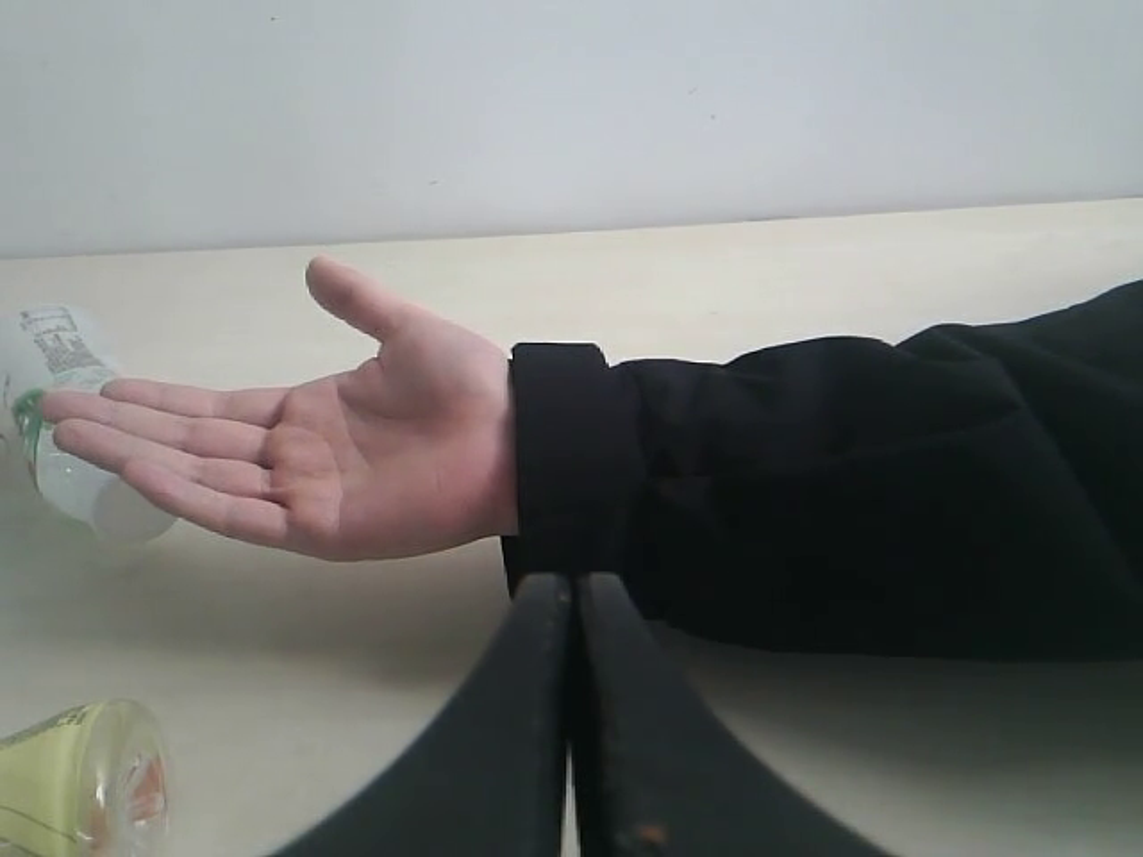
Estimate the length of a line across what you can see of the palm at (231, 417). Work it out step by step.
Actual span ≈ 15.7 cm
Opposite edges: (54, 432), (508, 396)
Span in the image = √((508 - 54)² + (432 - 396)²) = 455 px
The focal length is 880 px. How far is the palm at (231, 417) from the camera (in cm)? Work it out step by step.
Depth = focal length · actual span / span in the image = 880 · 15.7 / 455 = 30.4 cm
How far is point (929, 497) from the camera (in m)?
0.254
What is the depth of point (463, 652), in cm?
34.9
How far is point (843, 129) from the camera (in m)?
0.647
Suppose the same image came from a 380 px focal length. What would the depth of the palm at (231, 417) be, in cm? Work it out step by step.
Depth = focal length · actual span / span in the image = 380 · 15.7 / 455 = 13.1 cm
